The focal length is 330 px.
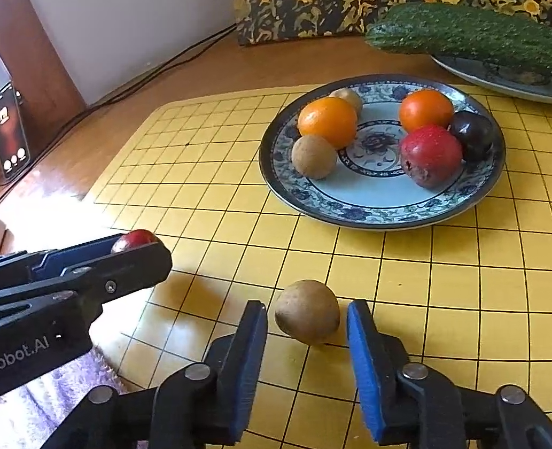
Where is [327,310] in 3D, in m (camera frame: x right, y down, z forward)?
(0.019, 0.032, 0.120)

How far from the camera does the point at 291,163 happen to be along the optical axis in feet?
0.661

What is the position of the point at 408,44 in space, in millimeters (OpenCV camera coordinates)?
(102, -144, 218)

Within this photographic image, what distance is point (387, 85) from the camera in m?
0.225

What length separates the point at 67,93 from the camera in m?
0.445

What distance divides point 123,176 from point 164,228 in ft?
0.322

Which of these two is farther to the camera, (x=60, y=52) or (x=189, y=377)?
(x=60, y=52)

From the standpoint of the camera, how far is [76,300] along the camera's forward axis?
0.084 m

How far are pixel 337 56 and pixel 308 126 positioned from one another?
0.179 metres

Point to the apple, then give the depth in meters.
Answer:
(135, 239), 0.154 meters

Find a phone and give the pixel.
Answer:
(9, 131)

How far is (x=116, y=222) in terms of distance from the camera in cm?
22.8

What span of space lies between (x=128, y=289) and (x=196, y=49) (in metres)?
0.458

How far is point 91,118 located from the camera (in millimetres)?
433

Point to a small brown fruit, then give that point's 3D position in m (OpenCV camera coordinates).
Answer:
[306, 311], at (0.011, 0.032, 0.119)

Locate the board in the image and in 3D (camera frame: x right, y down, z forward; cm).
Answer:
(549, 267), at (12.9, 2.1, 11.6)

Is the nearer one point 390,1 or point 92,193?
point 92,193

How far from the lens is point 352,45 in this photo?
325 mm

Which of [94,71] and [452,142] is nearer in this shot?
[452,142]

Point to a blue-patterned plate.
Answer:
[362, 208]

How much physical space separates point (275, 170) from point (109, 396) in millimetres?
152

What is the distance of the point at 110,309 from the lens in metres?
0.178
